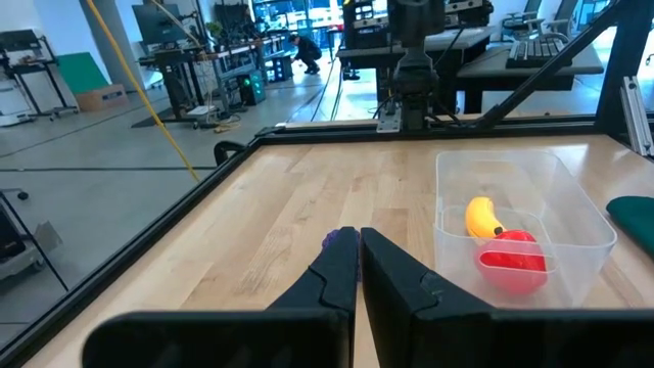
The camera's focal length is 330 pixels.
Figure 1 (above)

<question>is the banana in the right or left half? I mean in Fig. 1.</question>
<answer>right</answer>
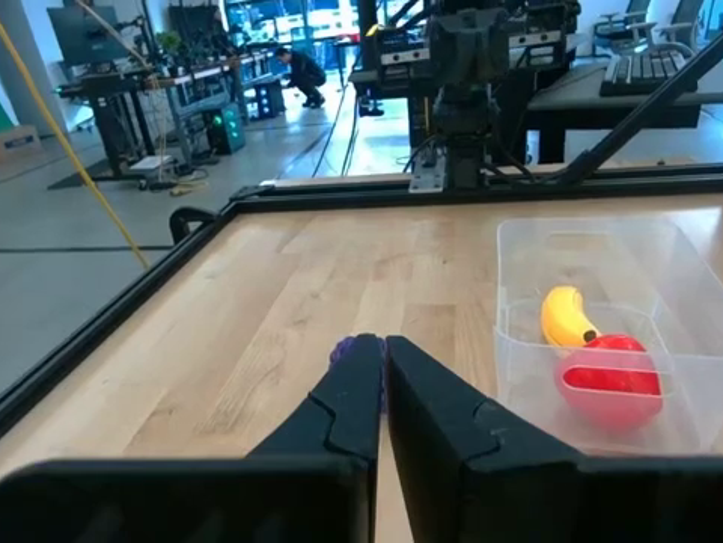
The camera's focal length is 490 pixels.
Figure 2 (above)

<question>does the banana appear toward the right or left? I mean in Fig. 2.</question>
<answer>right</answer>
